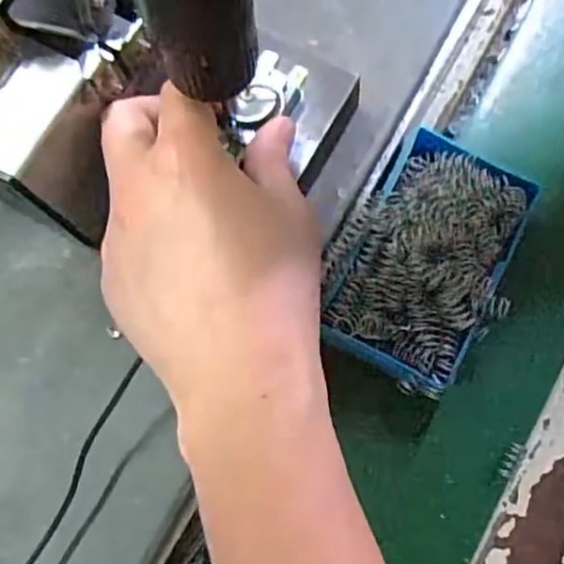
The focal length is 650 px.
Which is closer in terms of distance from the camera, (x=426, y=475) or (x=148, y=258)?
(x=148, y=258)

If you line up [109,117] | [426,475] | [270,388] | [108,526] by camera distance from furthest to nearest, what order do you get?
[426,475], [108,526], [109,117], [270,388]

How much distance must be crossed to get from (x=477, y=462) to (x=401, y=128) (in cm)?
17.2

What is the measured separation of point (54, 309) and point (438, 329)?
17.9 cm

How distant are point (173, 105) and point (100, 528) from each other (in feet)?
0.587

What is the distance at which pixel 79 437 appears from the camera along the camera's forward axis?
293 millimetres

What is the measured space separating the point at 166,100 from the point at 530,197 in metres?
0.181

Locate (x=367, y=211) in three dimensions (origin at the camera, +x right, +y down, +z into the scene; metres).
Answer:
(0.041, -0.034, 0.310)

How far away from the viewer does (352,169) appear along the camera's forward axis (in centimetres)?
31.9

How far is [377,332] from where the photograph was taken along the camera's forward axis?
0.974 ft

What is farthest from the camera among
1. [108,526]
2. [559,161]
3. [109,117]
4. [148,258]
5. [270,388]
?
[559,161]

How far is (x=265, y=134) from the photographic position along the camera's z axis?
0.277 metres

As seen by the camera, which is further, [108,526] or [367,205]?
[367,205]

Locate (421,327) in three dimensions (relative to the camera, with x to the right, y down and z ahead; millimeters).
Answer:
(64, 21, 295)

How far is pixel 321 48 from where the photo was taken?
13.20 inches

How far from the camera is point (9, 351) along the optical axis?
0.310 m

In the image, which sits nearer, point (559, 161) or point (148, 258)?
point (148, 258)

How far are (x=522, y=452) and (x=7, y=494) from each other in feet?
0.780

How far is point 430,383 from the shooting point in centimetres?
29.3

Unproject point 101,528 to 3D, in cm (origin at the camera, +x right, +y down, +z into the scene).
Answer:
(-7.8, 10.7, 28.2)

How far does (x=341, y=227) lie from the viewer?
309 mm

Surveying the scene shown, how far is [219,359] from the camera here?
8.19 inches

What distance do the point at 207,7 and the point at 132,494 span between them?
0.660ft
